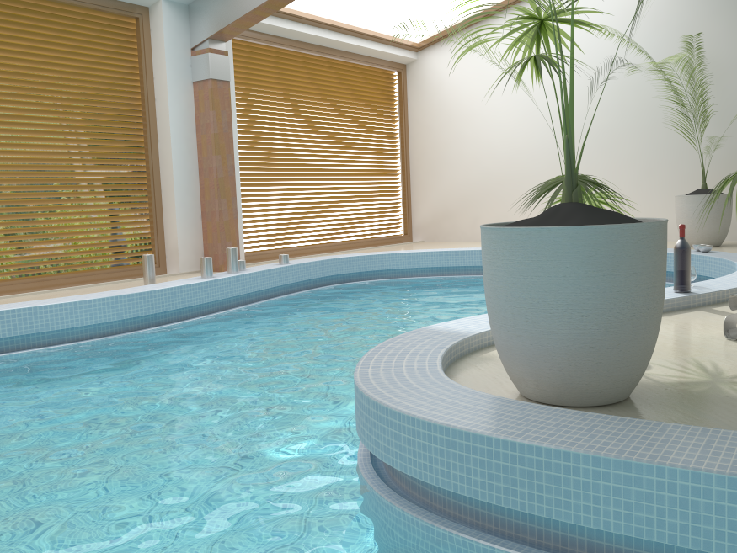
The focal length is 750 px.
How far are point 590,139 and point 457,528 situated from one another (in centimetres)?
960

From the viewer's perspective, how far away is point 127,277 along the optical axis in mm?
8168

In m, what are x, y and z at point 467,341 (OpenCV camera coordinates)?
(0.47, 0.31, 3.59)

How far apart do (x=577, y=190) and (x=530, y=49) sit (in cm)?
155

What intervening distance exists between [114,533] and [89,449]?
925 mm

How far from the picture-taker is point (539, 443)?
6.70ft

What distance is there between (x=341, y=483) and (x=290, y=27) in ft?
27.3

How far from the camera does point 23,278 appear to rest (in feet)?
24.4

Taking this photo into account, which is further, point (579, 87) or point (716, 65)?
point (579, 87)

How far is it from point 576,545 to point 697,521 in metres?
0.39

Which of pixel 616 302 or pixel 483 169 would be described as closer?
pixel 616 302

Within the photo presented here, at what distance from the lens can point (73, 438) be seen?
3.37 meters

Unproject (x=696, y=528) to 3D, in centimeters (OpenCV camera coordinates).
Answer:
(80, 61, 183)

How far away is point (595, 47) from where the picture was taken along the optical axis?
425 inches

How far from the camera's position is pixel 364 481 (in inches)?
107

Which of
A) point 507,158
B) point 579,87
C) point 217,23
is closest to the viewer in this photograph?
point 217,23

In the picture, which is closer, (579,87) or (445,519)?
(445,519)

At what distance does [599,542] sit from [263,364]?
301 cm

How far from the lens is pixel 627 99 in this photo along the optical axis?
10612 millimetres

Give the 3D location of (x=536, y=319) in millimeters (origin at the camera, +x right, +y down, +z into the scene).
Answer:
(570, 146, 2540)

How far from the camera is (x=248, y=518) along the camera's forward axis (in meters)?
2.43

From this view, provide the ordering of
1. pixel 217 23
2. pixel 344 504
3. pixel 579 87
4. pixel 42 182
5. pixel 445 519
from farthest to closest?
1. pixel 579 87
2. pixel 217 23
3. pixel 42 182
4. pixel 344 504
5. pixel 445 519

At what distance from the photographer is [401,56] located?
39.9 ft
